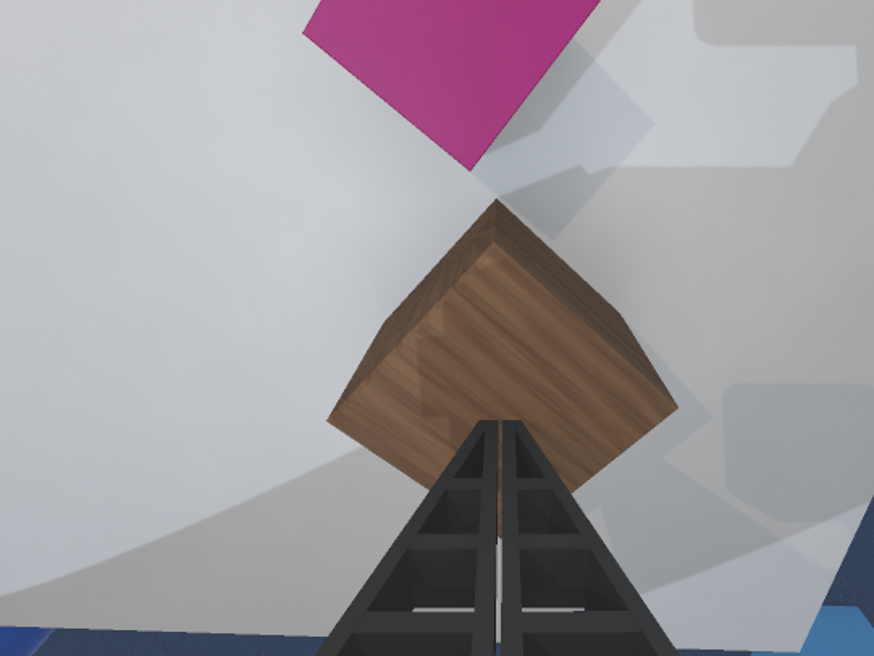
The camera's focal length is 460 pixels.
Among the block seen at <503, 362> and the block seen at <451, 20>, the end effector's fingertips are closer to the block seen at <503, 362>.
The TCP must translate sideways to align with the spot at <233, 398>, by 107 mm to the left.
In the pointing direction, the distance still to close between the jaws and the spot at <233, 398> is 67 mm.
